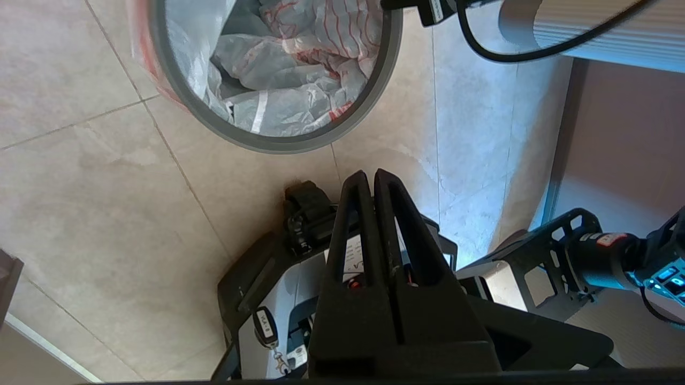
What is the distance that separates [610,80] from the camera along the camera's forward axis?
100.1 cm

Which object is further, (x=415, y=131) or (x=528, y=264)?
(x=415, y=131)

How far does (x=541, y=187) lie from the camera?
1.33 m

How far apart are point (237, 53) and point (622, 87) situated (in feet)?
3.53

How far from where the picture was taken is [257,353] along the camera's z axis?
546 millimetres

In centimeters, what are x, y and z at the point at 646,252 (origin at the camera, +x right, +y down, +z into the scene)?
(41.9, 7.6, 47.3)

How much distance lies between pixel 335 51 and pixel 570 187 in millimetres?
1190

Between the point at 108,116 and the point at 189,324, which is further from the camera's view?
the point at 189,324

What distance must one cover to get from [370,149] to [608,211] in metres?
0.91

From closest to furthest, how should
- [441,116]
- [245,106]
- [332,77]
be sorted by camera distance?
[245,106] < [332,77] < [441,116]

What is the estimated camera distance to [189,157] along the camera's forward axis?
646mm

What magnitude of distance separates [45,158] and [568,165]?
4.756 feet

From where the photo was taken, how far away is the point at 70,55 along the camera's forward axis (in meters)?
0.50

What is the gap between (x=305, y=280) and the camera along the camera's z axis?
593mm

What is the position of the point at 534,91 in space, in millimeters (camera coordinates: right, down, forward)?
(589, -324, 1050)

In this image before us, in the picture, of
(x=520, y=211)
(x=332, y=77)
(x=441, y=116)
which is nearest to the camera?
(x=332, y=77)

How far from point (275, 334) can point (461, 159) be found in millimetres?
766

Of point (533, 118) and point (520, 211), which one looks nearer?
point (533, 118)

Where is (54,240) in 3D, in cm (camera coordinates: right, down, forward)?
(-49.5, 7.5, 59.7)

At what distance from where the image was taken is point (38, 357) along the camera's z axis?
25.20 inches

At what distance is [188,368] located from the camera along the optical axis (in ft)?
2.86

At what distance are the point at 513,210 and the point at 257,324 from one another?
1120 millimetres

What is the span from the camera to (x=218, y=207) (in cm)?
72.0
